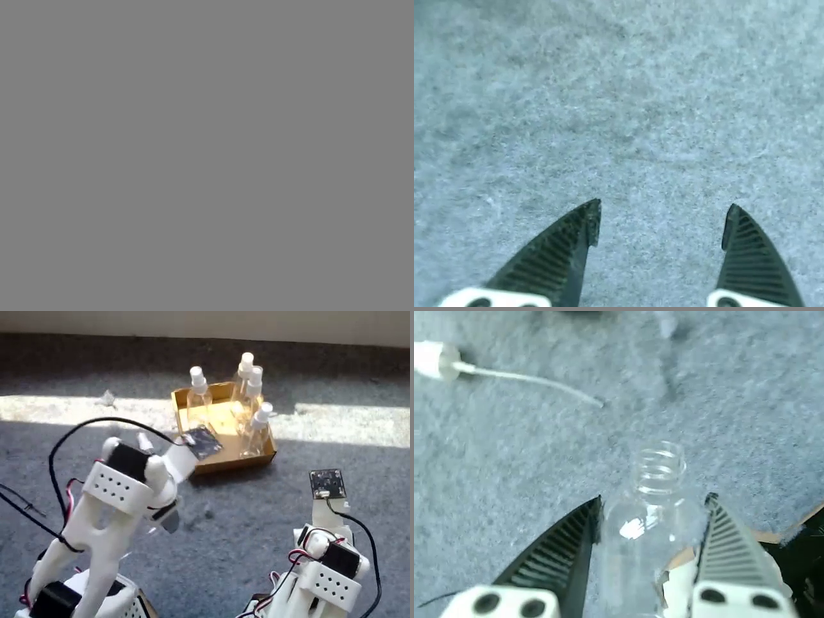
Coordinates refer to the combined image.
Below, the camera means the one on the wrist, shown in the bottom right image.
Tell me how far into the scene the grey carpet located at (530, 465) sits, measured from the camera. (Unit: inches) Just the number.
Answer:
9.0
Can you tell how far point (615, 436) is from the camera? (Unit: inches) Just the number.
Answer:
8.4
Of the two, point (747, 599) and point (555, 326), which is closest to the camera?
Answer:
point (747, 599)
